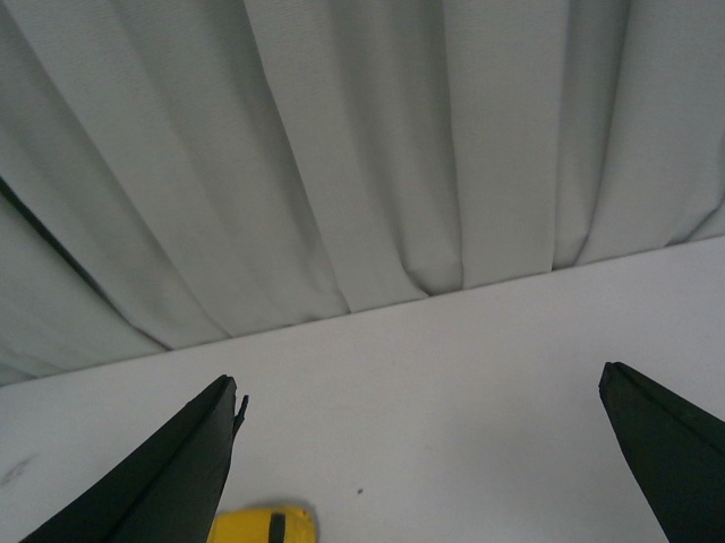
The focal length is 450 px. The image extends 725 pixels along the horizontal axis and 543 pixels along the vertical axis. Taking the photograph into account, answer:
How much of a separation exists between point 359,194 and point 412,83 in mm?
91

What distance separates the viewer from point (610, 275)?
1.527 ft

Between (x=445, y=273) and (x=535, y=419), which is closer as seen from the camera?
(x=535, y=419)

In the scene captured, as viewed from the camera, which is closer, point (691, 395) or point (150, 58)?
point (150, 58)

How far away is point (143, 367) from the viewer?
53.0 centimetres

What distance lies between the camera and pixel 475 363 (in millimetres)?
426

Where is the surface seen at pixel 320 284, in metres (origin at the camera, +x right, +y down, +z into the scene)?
(-0.043, 0.008, 0.459)

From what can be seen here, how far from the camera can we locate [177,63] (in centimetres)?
29.3

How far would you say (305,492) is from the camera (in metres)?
0.37

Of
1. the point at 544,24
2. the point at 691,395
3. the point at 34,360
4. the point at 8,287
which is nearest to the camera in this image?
the point at 544,24

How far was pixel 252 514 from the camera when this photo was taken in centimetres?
33.2

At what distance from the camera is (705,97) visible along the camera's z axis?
324mm

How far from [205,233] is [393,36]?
0.22 metres

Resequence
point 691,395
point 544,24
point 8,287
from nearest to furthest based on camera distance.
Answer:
1. point 544,24
2. point 691,395
3. point 8,287

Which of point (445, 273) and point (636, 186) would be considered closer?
point (636, 186)

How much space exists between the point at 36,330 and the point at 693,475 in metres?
0.57

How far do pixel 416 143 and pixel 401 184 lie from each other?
0.124 feet

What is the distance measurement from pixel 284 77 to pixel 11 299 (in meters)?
0.36

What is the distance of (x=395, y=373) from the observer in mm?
439

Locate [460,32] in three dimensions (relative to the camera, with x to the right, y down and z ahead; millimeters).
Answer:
(61, -154, 281)

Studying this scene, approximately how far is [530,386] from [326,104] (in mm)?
288

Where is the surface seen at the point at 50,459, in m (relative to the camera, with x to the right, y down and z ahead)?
(-0.323, 0.189, 0.461)

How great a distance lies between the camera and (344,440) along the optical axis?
39.9cm
